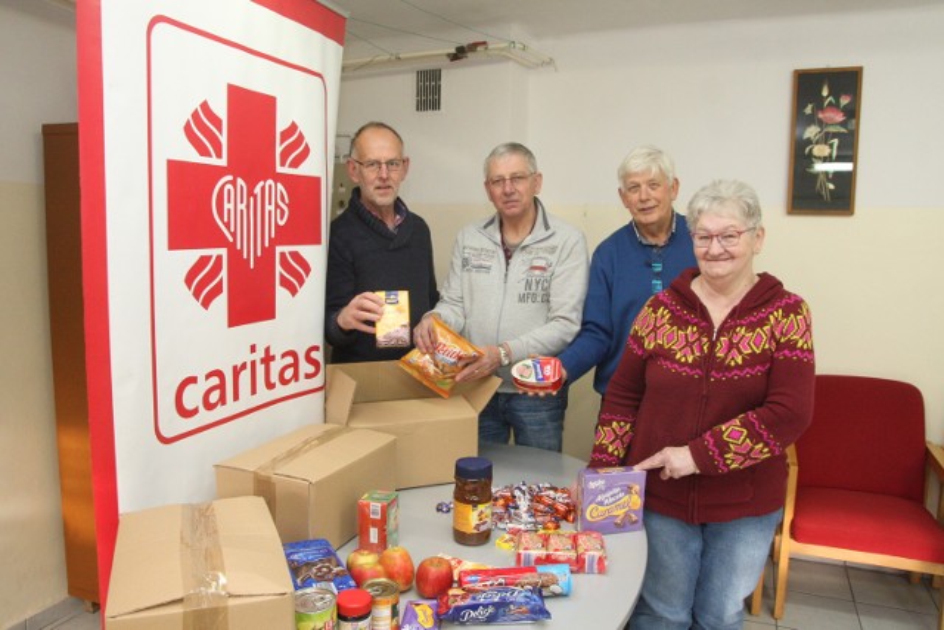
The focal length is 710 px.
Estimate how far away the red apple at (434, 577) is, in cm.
130.6
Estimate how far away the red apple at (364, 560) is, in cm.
133.2
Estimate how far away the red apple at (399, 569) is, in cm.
132.4
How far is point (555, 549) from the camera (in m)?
1.426
